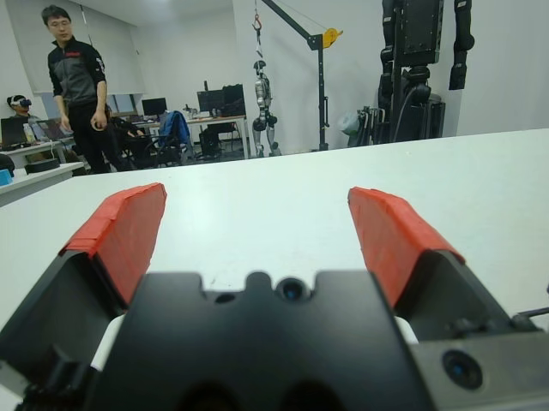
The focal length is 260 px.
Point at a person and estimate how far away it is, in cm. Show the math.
Position in the image: (77, 80)
Opposite edges: (53, 93), (106, 84)
Apparent size = √((106 - 53)² + (93 - 84)²) = 54 px
True size ≈ 39.7 cm
Distance from the camera = focal length · true size / apparent size = 260 · 39.7 / 54 = 191.1 cm
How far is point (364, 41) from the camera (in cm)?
217.7
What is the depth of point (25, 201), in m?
0.58
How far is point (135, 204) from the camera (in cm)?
10.3
